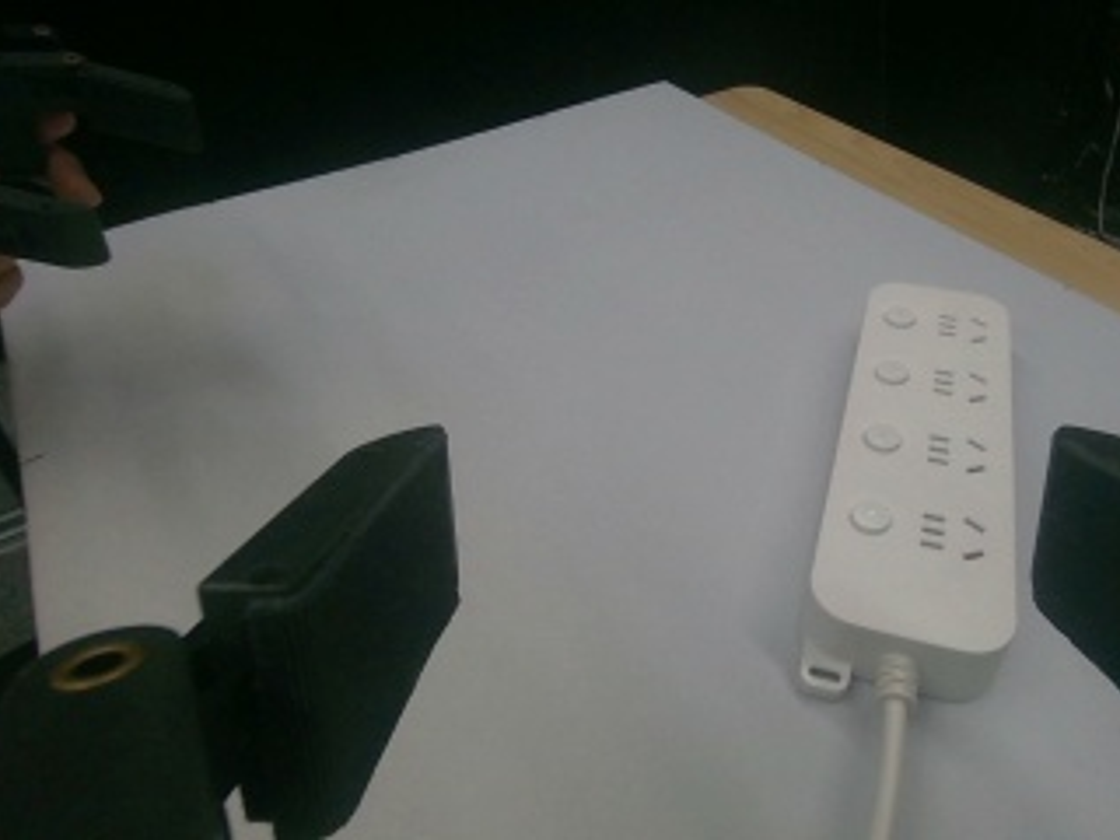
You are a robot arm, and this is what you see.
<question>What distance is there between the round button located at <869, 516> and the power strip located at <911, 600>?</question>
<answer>Close to 3.5 cm.</answer>
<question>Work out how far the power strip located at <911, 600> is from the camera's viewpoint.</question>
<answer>Close to 25.0 cm.</answer>
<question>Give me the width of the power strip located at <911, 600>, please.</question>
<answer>My estimate is 6.6 cm.</answer>
